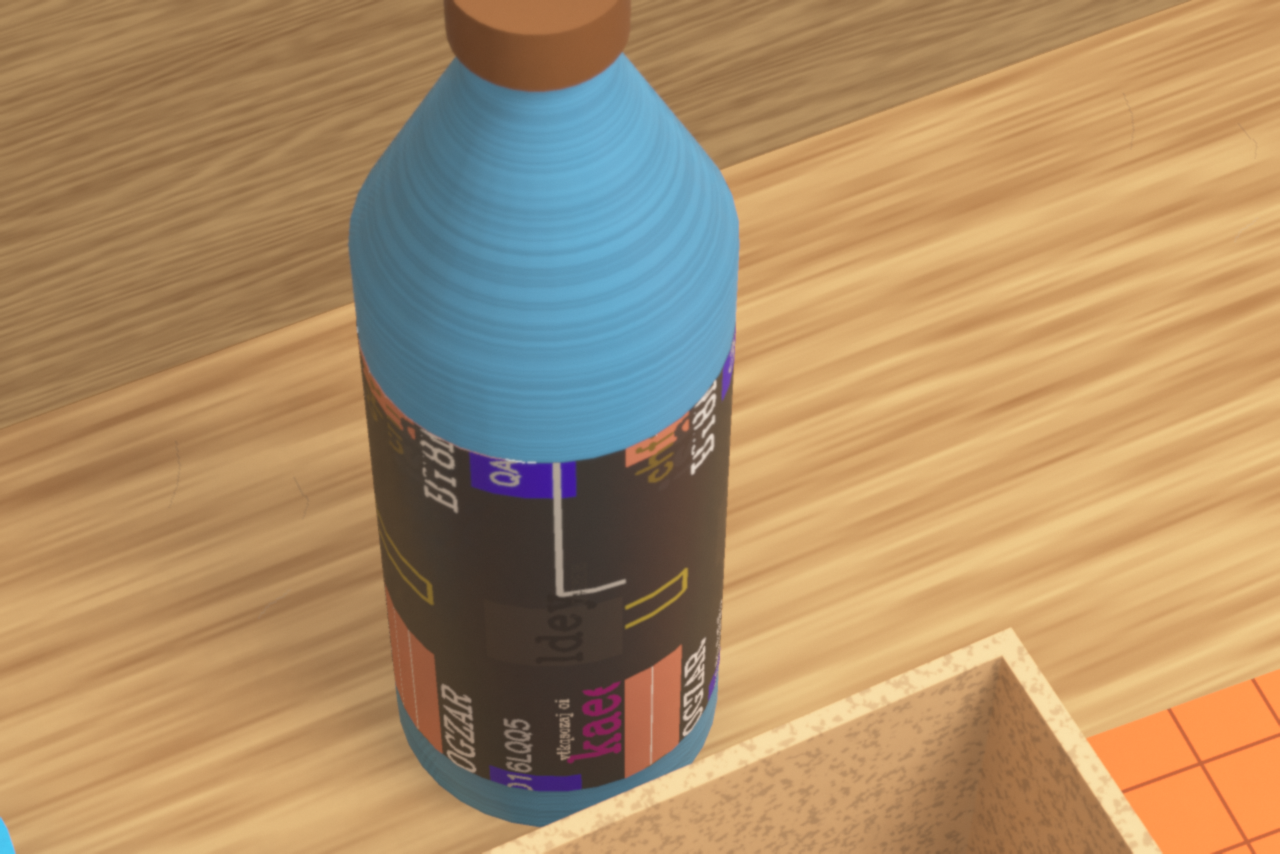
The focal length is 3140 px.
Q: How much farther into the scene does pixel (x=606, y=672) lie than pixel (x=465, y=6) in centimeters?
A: 11.3 cm.
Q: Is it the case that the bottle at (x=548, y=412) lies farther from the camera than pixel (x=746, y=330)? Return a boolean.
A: False
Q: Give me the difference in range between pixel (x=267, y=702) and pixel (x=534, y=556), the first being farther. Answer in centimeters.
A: 9.8 cm.
